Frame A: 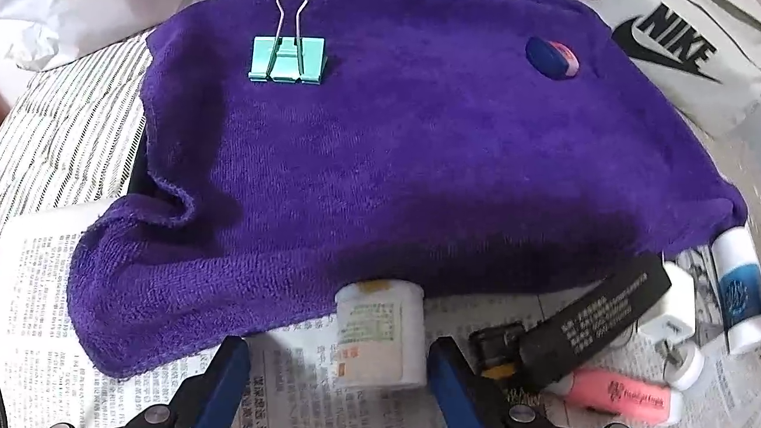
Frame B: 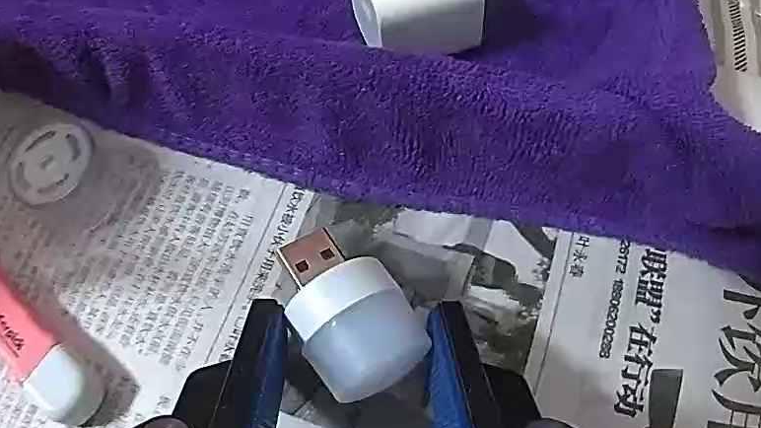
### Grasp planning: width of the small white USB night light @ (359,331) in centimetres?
2.1

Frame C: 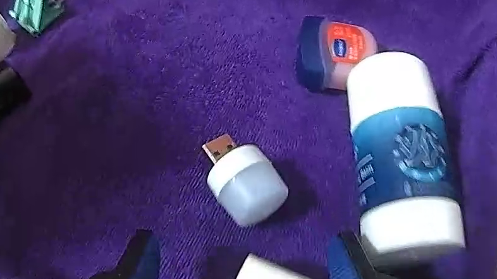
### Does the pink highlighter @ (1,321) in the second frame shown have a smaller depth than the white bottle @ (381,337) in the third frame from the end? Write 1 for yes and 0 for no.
0

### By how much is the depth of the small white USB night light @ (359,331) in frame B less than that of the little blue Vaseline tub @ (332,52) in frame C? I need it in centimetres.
5.4

